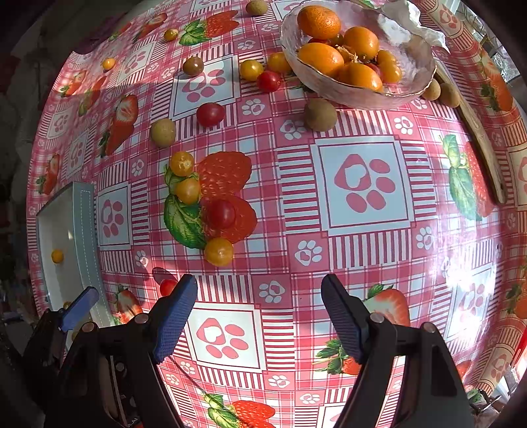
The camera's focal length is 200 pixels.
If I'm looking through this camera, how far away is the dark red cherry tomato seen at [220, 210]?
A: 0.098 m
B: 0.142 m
B
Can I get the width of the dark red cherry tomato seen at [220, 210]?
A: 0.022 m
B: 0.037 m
A
